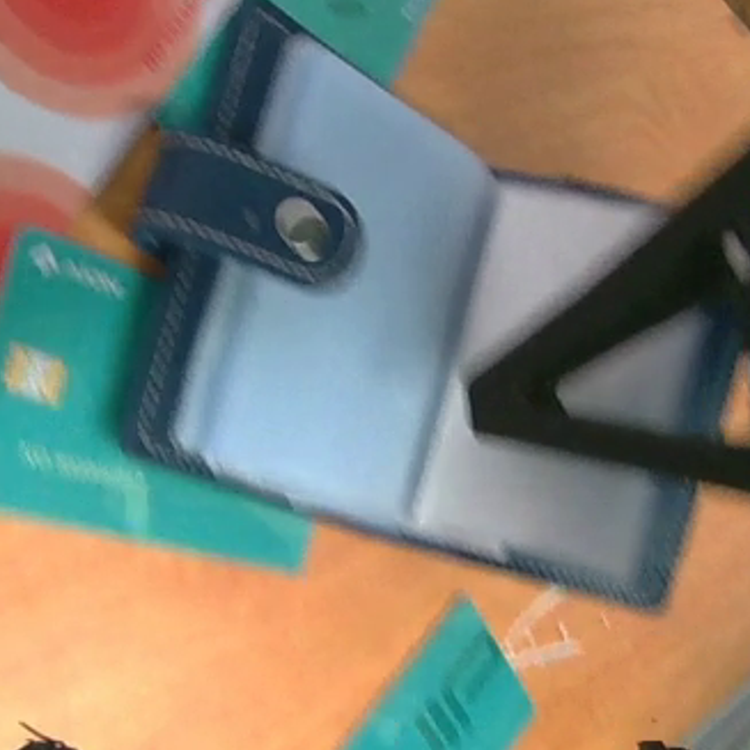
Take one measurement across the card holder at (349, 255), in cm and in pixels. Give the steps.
Actual size ≈ 9.7 cm
Opposite edges: (361, 525), (485, 163)
Apparent size = √((485 - 361)² + (525 - 163)²) = 383 px
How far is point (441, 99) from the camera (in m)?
0.233
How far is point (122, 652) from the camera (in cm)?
19.0
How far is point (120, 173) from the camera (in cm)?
18.0
